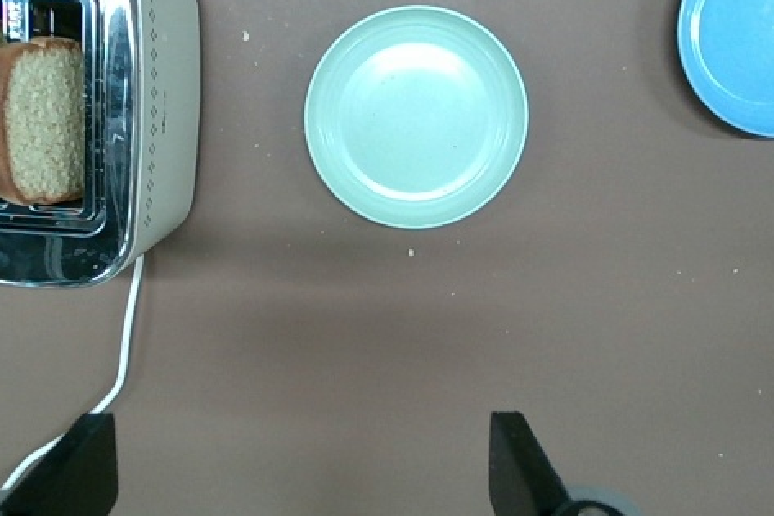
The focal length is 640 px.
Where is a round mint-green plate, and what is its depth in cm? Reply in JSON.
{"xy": [414, 108], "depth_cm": 58.1}
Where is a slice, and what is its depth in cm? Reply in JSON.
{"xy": [33, 122], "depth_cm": 39.1}
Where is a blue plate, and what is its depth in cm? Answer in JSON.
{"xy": [771, 10], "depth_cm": 56.2}
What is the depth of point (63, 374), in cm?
63.4
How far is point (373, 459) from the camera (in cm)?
64.2
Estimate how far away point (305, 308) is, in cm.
61.9
